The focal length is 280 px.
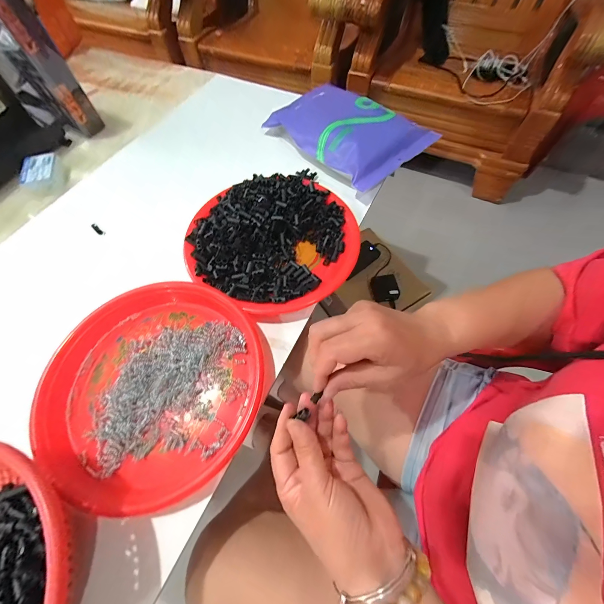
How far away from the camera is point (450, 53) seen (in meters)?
1.246

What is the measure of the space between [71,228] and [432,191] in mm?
1346

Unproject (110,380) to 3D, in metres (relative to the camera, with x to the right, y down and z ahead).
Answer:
(-0.236, 0.097, 0.348)

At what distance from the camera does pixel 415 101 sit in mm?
1038

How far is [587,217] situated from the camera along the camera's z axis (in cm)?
126.1

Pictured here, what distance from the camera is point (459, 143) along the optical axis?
3.596 feet

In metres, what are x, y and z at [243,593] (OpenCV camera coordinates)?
(-0.064, 0.320, 0.309)

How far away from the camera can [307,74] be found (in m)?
1.106

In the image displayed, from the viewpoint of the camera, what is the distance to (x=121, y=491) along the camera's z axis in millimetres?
291

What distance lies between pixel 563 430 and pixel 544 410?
16 mm

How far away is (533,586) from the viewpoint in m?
0.162

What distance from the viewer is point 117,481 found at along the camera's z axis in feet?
0.985

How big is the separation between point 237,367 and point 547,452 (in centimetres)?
29.7

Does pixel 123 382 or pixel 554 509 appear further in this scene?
pixel 123 382

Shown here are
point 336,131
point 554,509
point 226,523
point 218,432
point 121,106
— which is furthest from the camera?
point 121,106

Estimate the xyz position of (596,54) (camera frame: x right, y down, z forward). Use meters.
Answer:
(0.807, -0.679, 0.772)

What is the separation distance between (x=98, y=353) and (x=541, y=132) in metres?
1.324

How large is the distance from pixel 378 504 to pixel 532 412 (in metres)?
0.138

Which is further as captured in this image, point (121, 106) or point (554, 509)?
point (121, 106)

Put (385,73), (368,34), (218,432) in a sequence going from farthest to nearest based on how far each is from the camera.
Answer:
(385,73)
(368,34)
(218,432)

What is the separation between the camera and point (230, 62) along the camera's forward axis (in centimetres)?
123.4

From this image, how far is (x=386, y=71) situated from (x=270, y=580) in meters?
1.698

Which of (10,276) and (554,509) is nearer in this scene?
(554,509)
